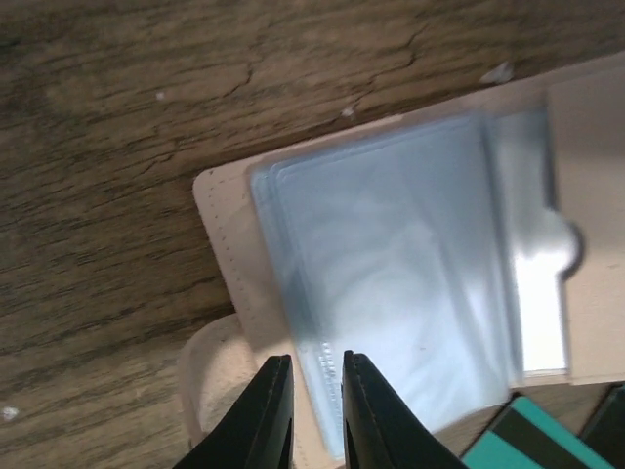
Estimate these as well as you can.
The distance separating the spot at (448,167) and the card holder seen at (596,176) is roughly 43 mm.
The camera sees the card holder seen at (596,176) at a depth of 109 mm.
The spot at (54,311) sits 97 mm from the camera.
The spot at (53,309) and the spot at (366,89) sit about 100 mm from each other.
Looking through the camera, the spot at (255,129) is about 99 mm away.
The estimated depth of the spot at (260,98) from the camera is 97 mm.
